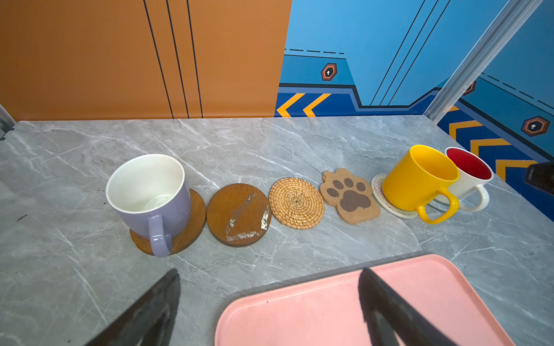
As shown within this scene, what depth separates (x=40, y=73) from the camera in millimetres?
383

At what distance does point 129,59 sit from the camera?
0.401 m

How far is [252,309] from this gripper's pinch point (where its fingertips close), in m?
0.197

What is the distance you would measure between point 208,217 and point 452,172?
0.419 meters

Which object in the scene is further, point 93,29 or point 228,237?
point 93,29

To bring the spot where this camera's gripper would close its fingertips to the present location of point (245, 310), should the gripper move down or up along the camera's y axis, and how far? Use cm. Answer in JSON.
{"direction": "down", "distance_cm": 11.8}

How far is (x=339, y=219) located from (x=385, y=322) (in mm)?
296

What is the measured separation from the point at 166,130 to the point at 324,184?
37.1 cm

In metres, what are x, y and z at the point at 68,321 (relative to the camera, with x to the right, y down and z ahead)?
(-0.231, 0.163, 0.222)

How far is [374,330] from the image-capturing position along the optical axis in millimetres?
81

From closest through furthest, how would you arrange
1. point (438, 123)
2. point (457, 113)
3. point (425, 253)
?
1. point (425, 253)
2. point (457, 113)
3. point (438, 123)

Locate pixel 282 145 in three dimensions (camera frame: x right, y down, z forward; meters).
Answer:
(0.030, -0.056, 0.471)

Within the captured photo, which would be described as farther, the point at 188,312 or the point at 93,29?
the point at 93,29

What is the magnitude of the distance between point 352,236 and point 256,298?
190 mm

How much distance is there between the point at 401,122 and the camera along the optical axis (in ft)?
2.047

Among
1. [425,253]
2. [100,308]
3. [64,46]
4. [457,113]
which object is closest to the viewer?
[100,308]

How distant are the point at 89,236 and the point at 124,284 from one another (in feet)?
0.308

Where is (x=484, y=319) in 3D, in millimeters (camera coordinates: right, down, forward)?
(308, 201, 279)

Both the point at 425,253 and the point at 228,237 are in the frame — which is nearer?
the point at 228,237

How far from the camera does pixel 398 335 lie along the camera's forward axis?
0.067 meters

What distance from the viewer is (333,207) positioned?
1.229 feet

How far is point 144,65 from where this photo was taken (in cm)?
41.4

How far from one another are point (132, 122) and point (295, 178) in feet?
1.297

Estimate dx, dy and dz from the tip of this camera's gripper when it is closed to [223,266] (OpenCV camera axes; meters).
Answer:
(-0.067, 0.080, 0.187)

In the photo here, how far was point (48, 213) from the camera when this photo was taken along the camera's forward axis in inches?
11.65

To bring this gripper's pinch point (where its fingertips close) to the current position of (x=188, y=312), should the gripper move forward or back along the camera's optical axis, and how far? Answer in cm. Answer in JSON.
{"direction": "forward", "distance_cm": 14.8}

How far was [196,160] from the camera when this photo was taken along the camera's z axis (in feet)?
1.324
